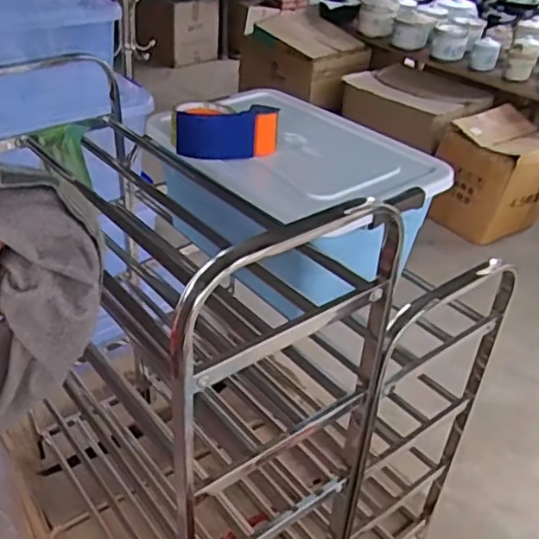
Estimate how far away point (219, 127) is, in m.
0.808
